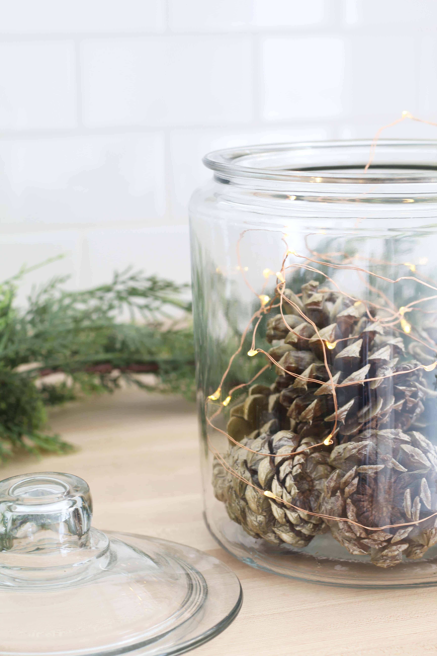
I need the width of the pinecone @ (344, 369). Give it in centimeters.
Looks like 9cm.
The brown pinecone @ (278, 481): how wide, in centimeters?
Around 6cm, I'd say.
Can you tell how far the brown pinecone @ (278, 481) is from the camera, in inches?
20in from the camera.
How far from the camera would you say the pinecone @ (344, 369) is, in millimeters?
Close to 491mm.
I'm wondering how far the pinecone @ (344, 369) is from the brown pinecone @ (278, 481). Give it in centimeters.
I'd say 7cm.
